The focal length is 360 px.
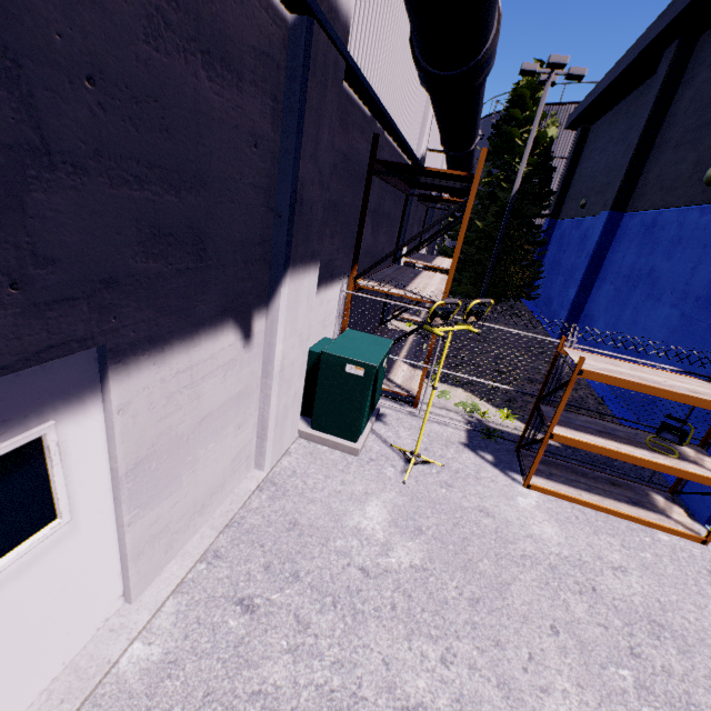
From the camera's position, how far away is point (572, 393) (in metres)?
9.69

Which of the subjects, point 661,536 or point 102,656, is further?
point 661,536

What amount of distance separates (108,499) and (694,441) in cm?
931

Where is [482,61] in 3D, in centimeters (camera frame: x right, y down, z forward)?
(173, -400, 484)

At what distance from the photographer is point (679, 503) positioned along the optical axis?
5.96 meters

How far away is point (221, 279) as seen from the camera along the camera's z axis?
3146 mm

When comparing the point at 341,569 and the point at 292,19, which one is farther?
the point at 341,569

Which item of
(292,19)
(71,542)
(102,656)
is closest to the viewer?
(71,542)

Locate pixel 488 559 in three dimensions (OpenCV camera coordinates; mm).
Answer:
(1603, 2462, 4293)

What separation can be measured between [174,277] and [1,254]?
41.8 inches

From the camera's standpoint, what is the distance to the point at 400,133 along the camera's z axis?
6887 millimetres

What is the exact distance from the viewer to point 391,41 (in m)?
5.80

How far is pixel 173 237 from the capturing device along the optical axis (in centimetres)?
250

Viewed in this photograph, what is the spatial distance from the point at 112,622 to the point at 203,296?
2860 mm

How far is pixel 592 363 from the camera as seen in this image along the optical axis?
5.18 metres

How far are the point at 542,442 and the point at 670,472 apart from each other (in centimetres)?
166

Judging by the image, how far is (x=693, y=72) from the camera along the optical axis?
1049 cm

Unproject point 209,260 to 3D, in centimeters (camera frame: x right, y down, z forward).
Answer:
(-120, -78, 293)

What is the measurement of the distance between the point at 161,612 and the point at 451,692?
2609 millimetres

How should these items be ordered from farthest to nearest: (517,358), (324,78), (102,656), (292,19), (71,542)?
(517,358) > (324,78) > (292,19) > (102,656) > (71,542)

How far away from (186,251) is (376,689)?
3819 mm

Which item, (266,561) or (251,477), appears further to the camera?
(251,477)

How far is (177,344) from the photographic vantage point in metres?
2.82
